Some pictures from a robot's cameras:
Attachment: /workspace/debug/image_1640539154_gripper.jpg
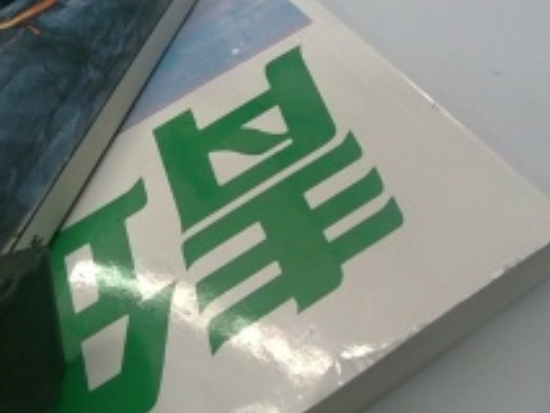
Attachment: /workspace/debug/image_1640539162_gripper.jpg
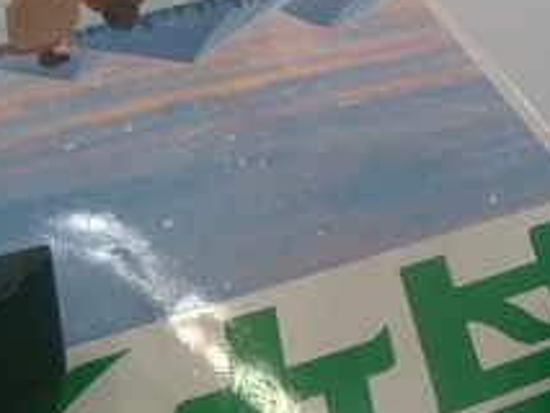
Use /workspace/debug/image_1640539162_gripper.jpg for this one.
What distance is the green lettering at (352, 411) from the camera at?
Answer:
I'd estimate 0.089 metres.
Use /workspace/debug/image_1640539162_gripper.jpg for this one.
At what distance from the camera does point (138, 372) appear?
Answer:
Roughly 0.094 metres from the viewpoint.
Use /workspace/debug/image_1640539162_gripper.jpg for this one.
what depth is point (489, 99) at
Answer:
0.132 metres.
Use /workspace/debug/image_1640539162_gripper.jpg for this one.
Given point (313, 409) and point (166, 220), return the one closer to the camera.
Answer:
Point (313, 409) is closer to the camera.
